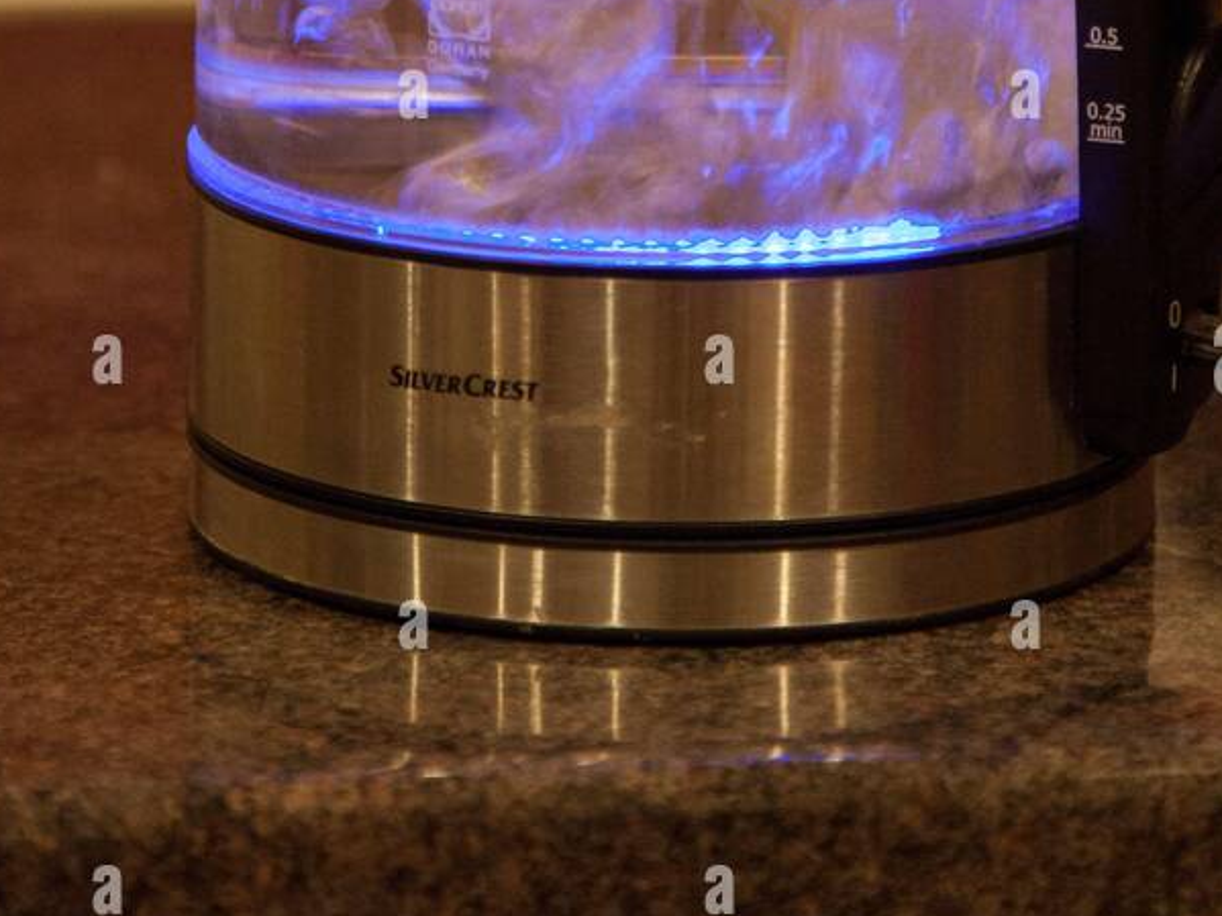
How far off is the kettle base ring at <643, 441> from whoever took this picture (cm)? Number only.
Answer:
78.7
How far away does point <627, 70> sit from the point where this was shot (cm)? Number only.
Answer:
78.5
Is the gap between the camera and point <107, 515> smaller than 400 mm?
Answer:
No
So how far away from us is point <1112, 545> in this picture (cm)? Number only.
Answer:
84.0
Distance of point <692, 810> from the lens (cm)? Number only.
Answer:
76.5
